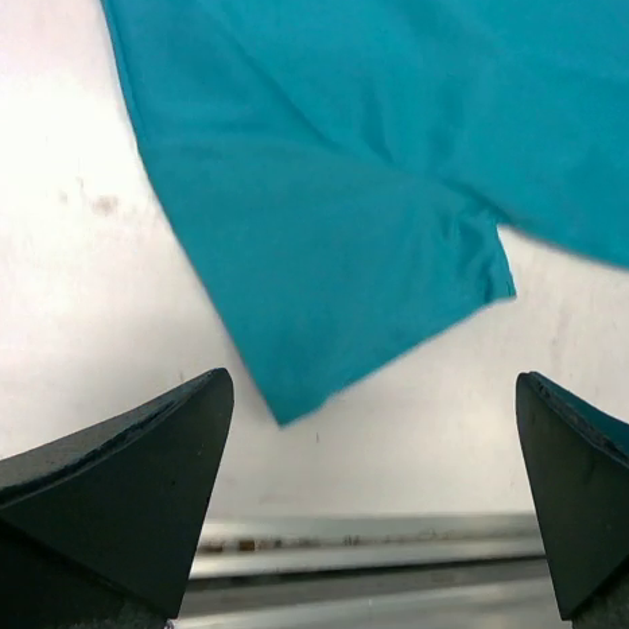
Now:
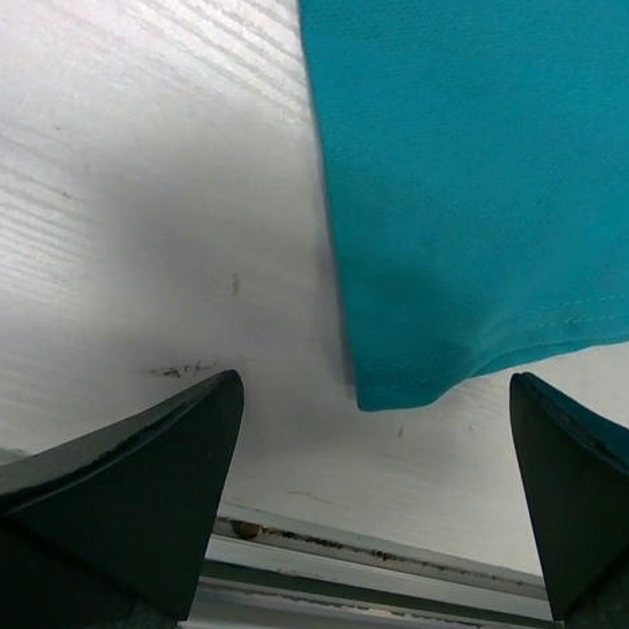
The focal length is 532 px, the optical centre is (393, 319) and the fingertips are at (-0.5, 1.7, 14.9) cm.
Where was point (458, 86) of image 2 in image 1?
[271, 227]
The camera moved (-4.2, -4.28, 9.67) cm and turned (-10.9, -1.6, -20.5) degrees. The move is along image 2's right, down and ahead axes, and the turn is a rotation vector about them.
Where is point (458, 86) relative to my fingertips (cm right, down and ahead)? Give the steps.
In image 1: (271, 227)
Lens distortion: small
Without the rotation = (271, 227) rotated by (10.9, 1.6, 20.5) degrees = (340, 83)
Disparity in x = 340 - 458 = -118 px
Pixels from centre = 340 - 393 = -53 px
Depth = (focal length * move right - pixels from centre * move ahead) / disparity = (532 * (-4.2) - (-53) * 9.67) / (-118) = (-2234.4 - (-512.51)) / (-118) = -1721.89 / (-118) = 14.6 cm
Right of the camera = (x - centre x) * depth / focal length = (458 - 393) * 14.6 / 532 = 1.8 cm
Down from the camera = (y - centre y) * depth / focal length = (86 - 319) * 14.6 / 532 = -6.4 cm
Offset = (right, down, depth) - fingertips = (1.8, -6.4, 14.6) - (-0.5, 1.7, 14.9) = (2.3, -8.1, -0.3) cm
Between the fingers? no
